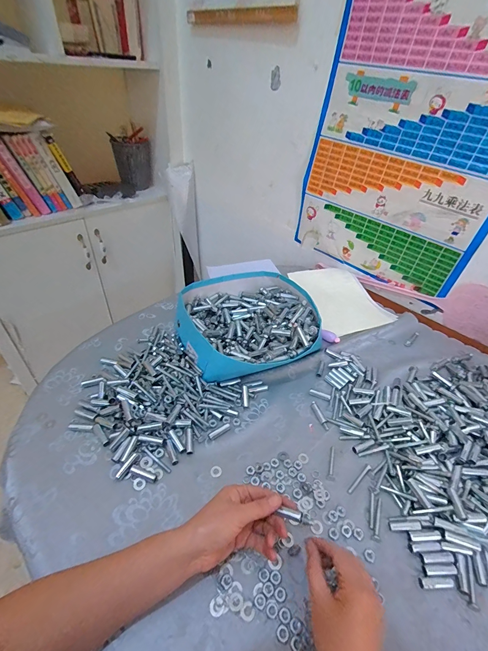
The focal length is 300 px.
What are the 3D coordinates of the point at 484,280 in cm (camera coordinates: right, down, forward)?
(54.6, -10.1, 68.1)

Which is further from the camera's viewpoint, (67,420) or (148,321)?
(148,321)

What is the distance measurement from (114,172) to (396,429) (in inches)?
58.32

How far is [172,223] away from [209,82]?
50.7 centimetres

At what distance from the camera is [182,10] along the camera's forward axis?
0.936 metres

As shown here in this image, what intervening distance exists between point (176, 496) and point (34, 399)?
0.311 meters

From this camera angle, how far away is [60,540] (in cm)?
37.4

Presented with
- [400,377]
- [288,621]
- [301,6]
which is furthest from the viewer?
[301,6]

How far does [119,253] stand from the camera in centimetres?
122.7

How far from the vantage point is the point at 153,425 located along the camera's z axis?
484 mm

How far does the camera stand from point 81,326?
127.8 cm

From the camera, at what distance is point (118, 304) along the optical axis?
134.2cm

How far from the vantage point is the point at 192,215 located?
128.1 centimetres

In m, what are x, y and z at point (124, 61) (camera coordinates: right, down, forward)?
(-0.408, -0.896, 1.022)

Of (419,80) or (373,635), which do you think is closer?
(373,635)

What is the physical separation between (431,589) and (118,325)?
68.2cm

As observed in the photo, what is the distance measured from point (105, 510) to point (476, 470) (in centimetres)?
54.7

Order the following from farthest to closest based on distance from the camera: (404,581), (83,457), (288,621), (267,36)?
(267,36) → (83,457) → (404,581) → (288,621)

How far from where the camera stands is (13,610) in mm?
286

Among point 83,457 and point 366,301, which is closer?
point 83,457

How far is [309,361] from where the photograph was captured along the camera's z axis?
63.3cm

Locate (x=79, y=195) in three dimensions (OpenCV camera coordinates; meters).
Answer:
(-0.586, -0.464, 1.072)

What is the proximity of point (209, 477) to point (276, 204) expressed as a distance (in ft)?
3.004
